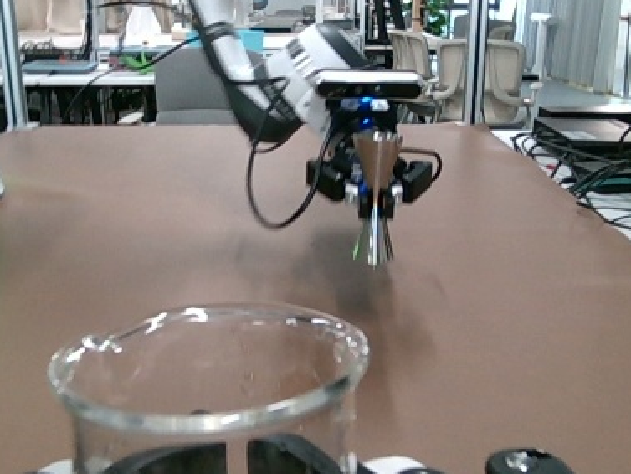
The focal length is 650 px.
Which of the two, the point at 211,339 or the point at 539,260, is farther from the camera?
the point at 539,260

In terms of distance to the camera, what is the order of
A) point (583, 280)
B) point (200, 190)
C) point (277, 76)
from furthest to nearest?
point (200, 190)
point (583, 280)
point (277, 76)

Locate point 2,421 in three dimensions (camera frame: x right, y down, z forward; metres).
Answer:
(-0.248, 0.146, 0.512)

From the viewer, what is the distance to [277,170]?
1.201 m

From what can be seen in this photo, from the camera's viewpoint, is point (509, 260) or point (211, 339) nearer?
point (211, 339)

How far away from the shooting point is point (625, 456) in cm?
49.4

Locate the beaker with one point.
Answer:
[210,432]

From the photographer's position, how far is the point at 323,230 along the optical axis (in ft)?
3.042

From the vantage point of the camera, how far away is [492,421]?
20.90 inches

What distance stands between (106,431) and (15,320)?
2.073ft

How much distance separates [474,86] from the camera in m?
1.592

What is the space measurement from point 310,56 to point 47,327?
389 millimetres

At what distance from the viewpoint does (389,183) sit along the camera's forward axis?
24.18 inches

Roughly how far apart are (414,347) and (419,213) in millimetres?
394

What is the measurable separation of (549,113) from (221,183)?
834 mm

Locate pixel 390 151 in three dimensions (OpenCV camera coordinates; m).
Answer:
(0.069, -0.080, 0.600)

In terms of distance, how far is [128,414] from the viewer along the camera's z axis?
10.1cm

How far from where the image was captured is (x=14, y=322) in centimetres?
66.1
